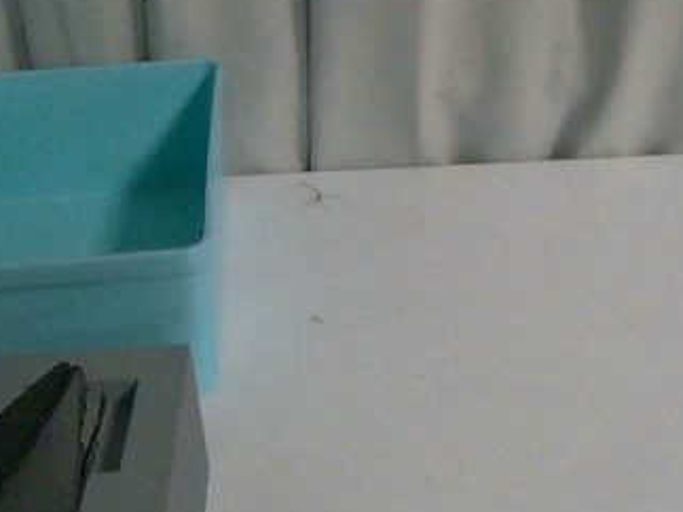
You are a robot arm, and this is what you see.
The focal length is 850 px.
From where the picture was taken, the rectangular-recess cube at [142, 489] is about 31.1 cm away.
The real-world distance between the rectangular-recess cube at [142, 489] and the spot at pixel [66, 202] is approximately 35.7 cm.
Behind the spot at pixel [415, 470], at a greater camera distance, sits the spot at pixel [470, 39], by 17.8 cm.
